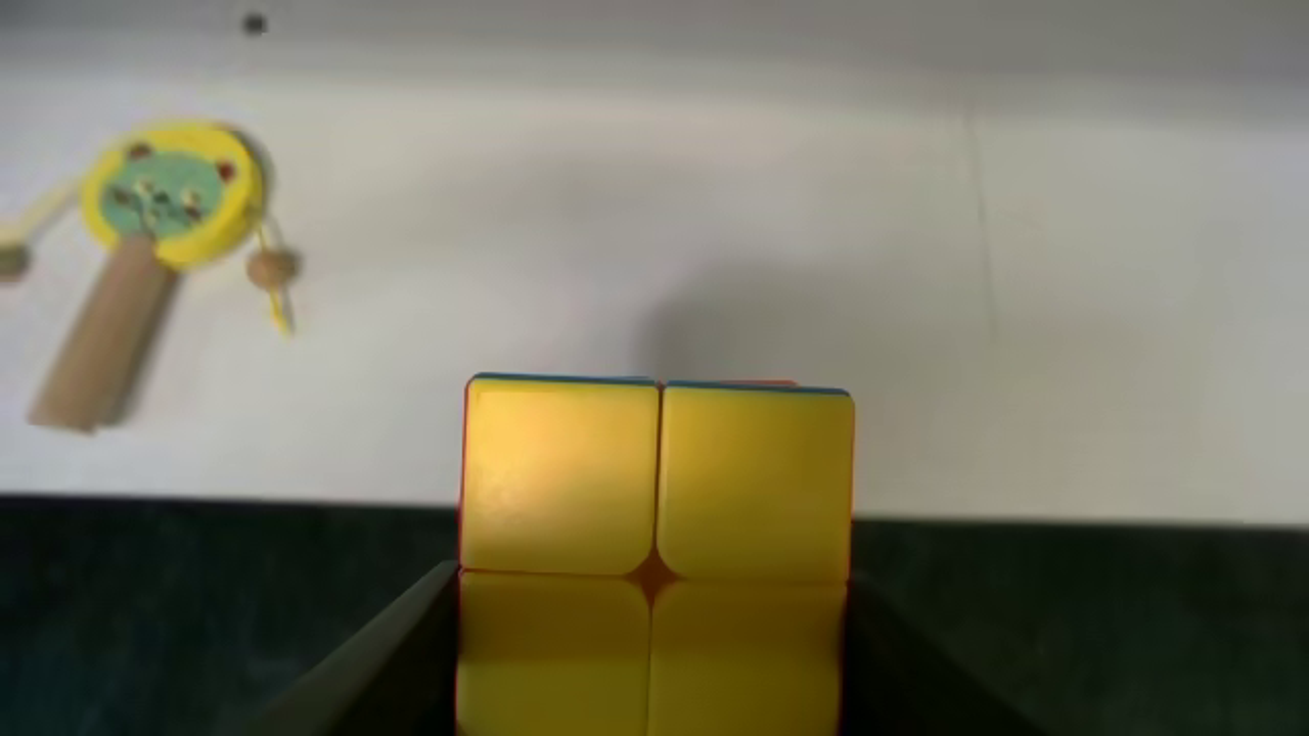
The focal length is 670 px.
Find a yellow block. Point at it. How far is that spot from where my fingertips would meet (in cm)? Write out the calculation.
Where the fingertips would meet: at (653, 580), depth ≈ 9.9 cm
Yellow block: at (757, 467), depth ≈ 8.5 cm
Ahead = object depth − fingertip depth = 8.5 − 9.9 = -1.4 cm
Right of the fingertips ≈ 1.3 cm
Down from the fingertips ≈ -1.9 cm
Straight-line distance = √(ahead² + right² + down²) = √((-1.4)² + 1.3² + (-1.9)²) = 2.7 cm
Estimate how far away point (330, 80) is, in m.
0.235
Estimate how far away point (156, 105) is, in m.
0.228
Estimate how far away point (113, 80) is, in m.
0.230
